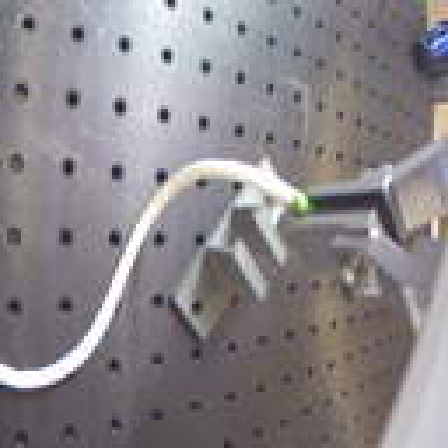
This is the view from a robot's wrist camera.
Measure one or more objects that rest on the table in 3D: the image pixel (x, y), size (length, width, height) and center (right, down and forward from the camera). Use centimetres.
- gray metal bracket: [225, 267]; [7.9, 3.1, 3.0]; [1.1, 1.3, 20.2] cm

